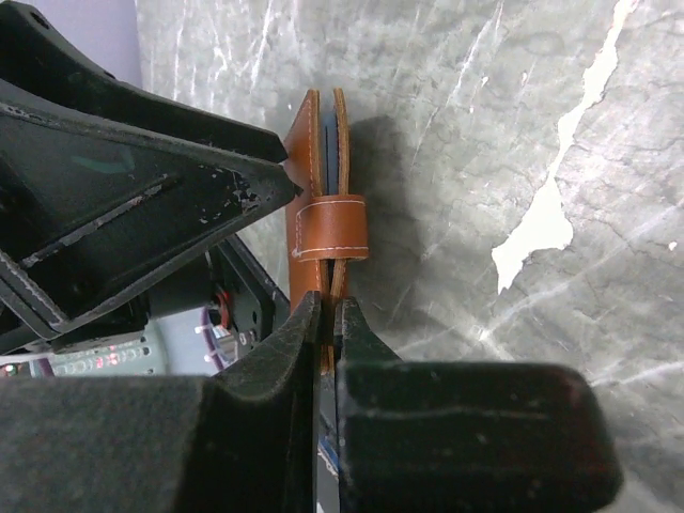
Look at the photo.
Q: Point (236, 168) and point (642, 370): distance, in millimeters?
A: 124 millimeters
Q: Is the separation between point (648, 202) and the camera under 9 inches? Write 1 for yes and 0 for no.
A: 1
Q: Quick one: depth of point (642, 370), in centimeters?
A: 10.7 centimeters
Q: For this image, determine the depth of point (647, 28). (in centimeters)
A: 9.3 centimeters
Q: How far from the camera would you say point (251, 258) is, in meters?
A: 0.311 meters
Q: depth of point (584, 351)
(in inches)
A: 4.7 inches
